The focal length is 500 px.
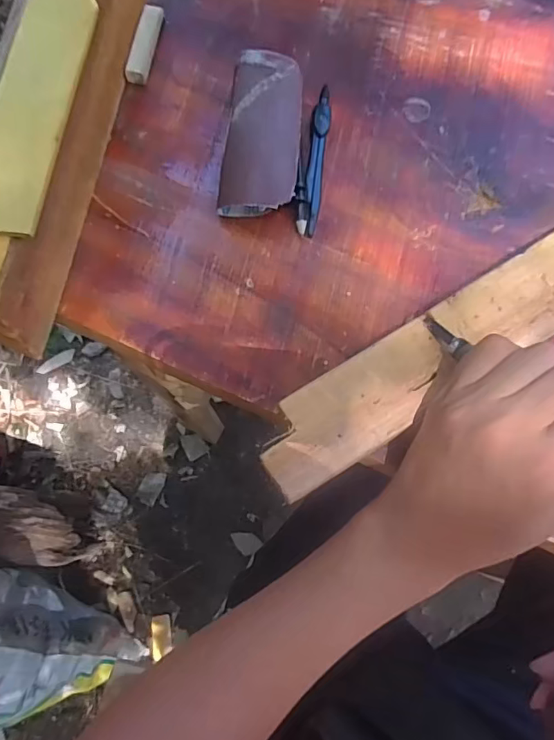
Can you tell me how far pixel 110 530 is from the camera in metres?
1.115

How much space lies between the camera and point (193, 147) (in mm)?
362

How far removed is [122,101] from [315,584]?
0.351 metres

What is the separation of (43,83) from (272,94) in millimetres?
135

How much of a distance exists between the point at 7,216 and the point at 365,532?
25.4 centimetres

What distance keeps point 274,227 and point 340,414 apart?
0.142 m

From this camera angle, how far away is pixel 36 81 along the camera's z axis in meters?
0.295

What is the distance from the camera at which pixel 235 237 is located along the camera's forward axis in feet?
1.106

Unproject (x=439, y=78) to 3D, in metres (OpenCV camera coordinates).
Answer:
(0.114, -0.202, 0.374)

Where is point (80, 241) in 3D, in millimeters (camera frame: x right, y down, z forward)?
(-129, -82, 339)

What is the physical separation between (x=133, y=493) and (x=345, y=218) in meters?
0.978

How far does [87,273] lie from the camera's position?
1.083ft

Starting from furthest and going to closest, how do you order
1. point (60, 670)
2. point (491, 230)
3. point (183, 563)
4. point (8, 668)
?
point (183, 563), point (60, 670), point (8, 668), point (491, 230)

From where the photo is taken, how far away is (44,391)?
124.8 centimetres

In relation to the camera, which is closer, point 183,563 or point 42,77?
point 42,77

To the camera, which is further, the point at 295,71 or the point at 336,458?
the point at 295,71

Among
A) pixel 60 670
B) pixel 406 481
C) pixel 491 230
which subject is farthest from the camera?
pixel 60 670

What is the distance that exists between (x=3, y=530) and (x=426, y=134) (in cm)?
86.5

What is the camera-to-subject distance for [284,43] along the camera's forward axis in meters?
0.390

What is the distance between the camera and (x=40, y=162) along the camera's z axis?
0.922 feet

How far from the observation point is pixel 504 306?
0.915 ft

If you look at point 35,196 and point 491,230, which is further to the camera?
point 491,230

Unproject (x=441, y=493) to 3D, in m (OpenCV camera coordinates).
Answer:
(0.076, 0.058, 0.232)
